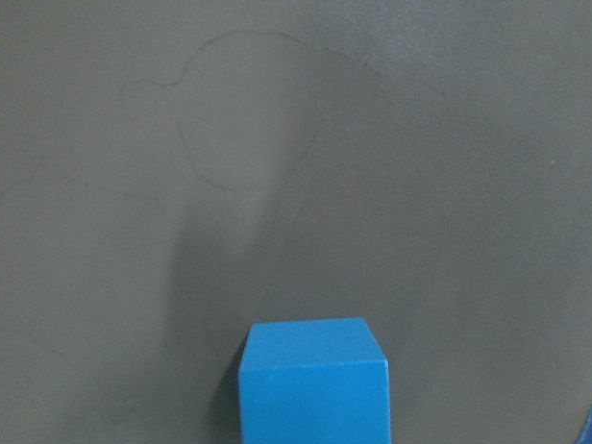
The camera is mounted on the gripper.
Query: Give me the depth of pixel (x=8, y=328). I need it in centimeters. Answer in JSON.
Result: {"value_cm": 19.1}
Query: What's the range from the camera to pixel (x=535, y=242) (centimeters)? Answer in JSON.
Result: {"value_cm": 19.3}
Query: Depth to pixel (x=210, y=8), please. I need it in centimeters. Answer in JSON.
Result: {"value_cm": 18.3}
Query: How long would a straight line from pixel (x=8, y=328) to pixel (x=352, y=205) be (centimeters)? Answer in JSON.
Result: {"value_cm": 15.7}
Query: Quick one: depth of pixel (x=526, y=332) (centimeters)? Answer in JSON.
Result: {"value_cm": 19.6}
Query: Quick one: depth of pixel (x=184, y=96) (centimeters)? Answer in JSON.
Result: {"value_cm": 18.5}
